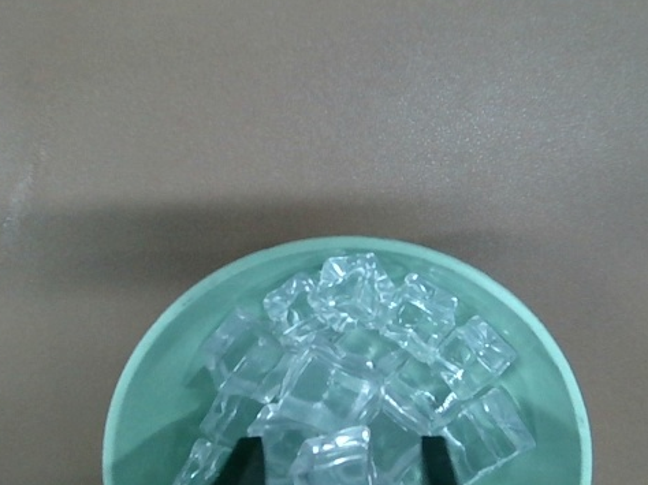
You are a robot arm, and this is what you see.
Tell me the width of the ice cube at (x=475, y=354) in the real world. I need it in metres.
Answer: Best guess: 0.022 metres.
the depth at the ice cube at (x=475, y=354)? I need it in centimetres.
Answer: Roughly 16.0 centimetres from the viewpoint.
